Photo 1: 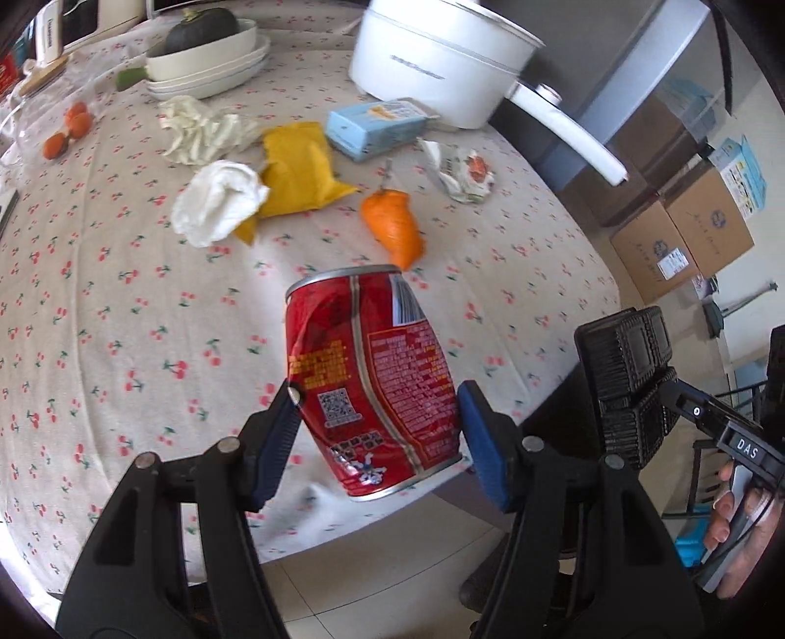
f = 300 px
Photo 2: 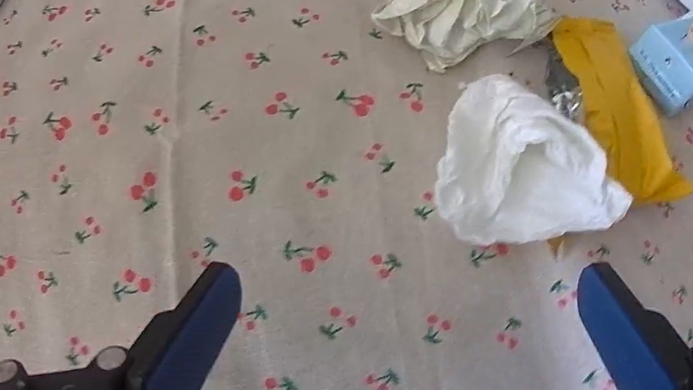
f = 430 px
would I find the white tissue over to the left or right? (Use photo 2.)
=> right
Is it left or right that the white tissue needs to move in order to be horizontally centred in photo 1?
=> right
